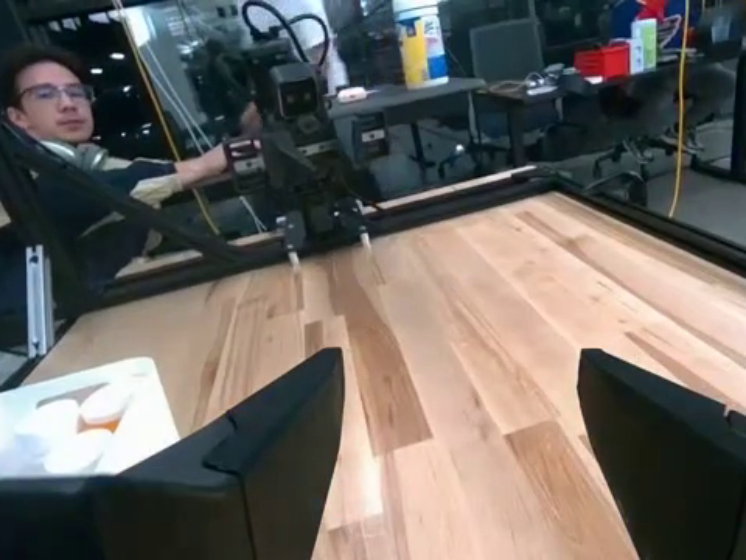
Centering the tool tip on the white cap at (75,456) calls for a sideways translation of 20.9 cm left.
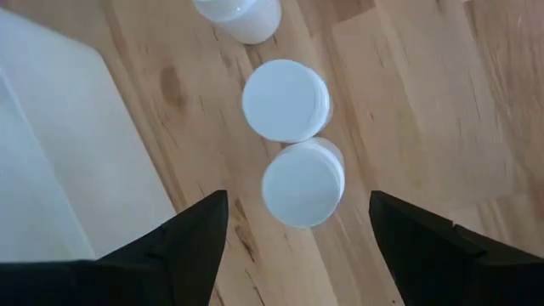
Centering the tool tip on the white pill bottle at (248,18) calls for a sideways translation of 2.5 cm left.
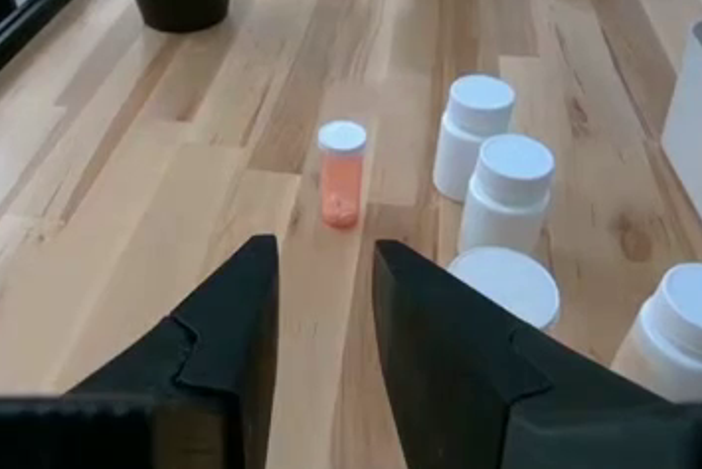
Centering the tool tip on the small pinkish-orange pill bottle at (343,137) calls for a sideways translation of 2.5 cm right.
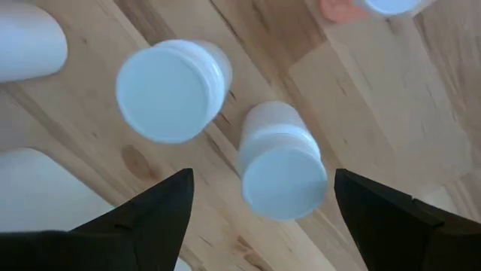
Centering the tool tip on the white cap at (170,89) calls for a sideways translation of 3.7 cm left.
